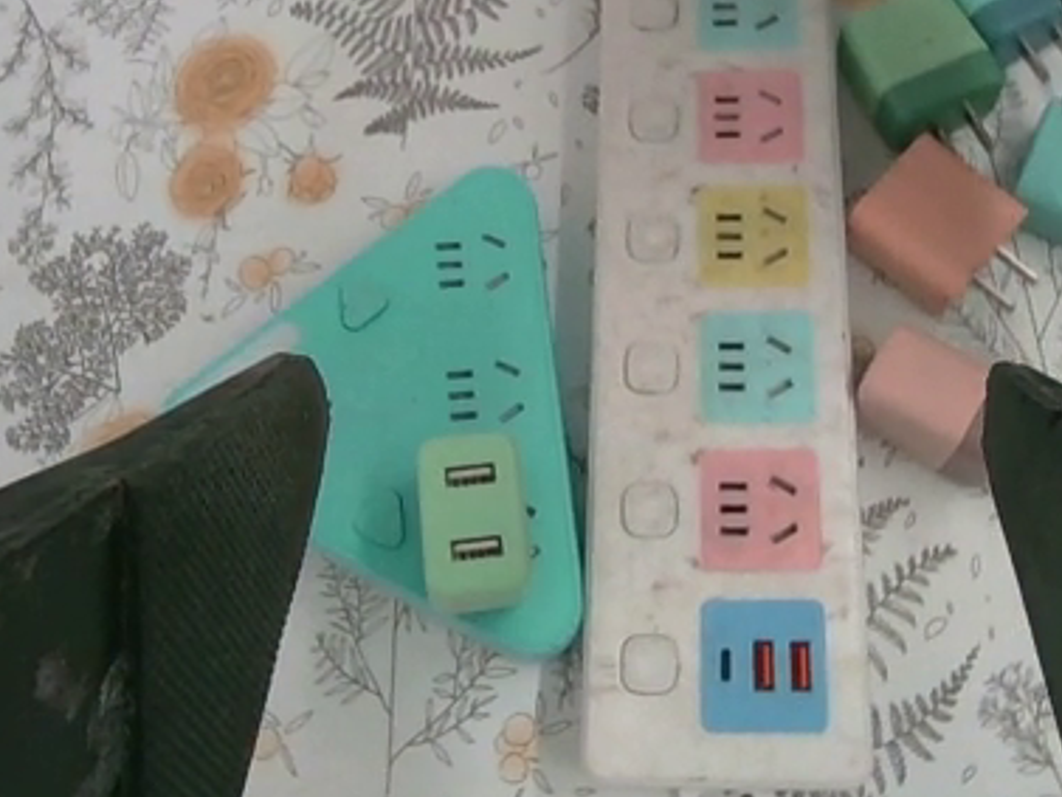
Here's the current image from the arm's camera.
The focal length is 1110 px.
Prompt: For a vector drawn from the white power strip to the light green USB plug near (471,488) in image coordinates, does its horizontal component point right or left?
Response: Left.

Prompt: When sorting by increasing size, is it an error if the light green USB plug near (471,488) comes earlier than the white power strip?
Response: No.

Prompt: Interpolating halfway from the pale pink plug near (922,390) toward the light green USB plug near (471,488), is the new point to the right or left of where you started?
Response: Left.

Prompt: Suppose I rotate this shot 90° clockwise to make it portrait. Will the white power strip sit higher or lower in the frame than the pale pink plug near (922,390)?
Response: Higher.

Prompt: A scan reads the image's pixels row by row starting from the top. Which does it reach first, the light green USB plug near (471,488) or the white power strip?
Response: The light green USB plug.

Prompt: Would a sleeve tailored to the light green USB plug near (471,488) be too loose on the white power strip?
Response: No.

